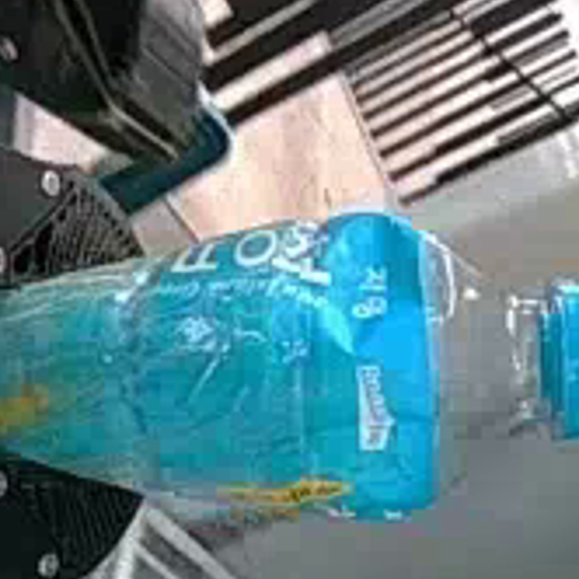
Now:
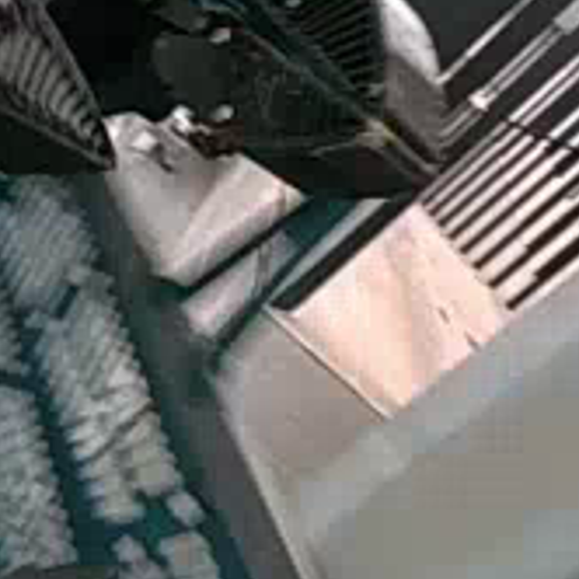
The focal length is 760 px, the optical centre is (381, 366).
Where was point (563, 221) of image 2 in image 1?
[476, 131]
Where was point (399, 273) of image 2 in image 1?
[294, 147]
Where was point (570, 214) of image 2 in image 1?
[485, 126]
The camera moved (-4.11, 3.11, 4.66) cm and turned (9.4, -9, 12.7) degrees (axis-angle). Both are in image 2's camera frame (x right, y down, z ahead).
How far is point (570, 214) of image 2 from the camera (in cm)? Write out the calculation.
Same point in image 1: (485, 126)
Lens distortion: small
Corrected for the turn = (485, 126) rotated by (-9.4, 9, -12.7) degrees = (561, 222)
Shift in x = 561 - 570 = -9 px, too small to triangulate
Depth by eye: about 417.4 cm
